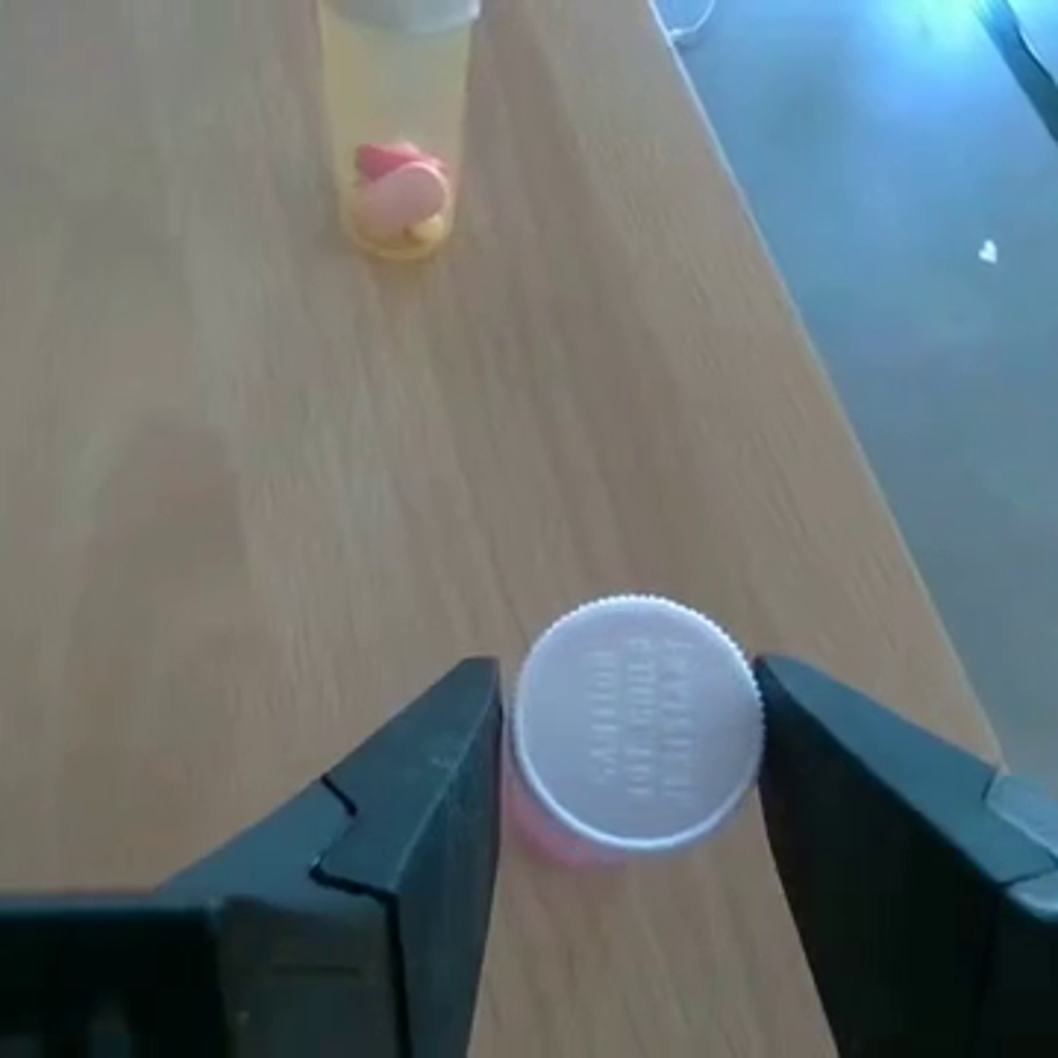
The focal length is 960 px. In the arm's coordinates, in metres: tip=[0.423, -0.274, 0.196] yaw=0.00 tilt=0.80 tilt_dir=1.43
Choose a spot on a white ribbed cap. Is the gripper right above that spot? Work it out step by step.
White ribbed cap: at (627, 739)
Spot straight below the gripper: (646, 695)
Gap right in the picture ≈ -0.005 m
Gap up in the picture ≈ -0.008 m
Picture right, in the arm's axes = (cos(yaw), sin(yaw)) = (cos(0.00), sin(0.00)) = (1.000, 0.000)
Picture up, in the arm's axes = (-sin(yaw), cos(yaw)) = (0.000, 1.000)
Move = gap right × picture right + gap up × picture up = -0.005 × (1.000, 0.000) + (-0.008) × (0.000, 1.000) = (-0.005, -0.008) m
Target = tip + move = (0.423, -0.274) + (-0.005, -0.008) = (0.418, -0.282) m
Distance to move = √((-0.005)² + (-0.008)²) = 0.009 m
Lined up (within 0.02 m)? 0.009 < 0.02, so yes
